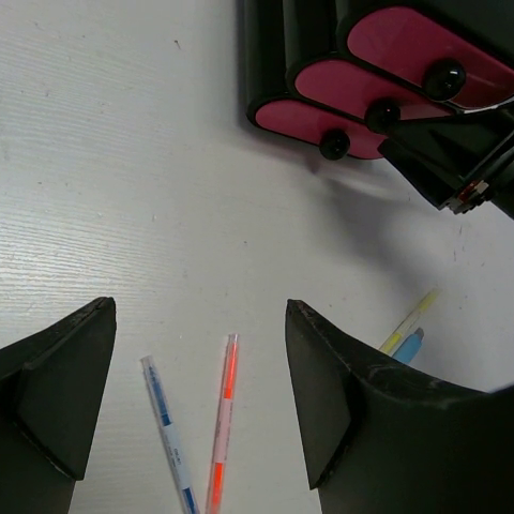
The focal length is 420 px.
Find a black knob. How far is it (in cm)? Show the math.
Pixel: (447, 75)
Endpoints: (431, 66), (458, 94)
Size in pixels = sqrt((458 - 431)^2 + (94 - 66)^2) = 39 px
Real size ≈ 2.9 cm
Depth = focal length * real size / size in pixels = 420 * 2.9 / 39 = 31.2 cm
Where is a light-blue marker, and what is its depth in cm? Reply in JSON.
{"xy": [168, 431], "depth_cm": 31.3}
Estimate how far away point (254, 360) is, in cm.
36.8
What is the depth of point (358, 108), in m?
0.370
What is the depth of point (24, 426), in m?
0.081
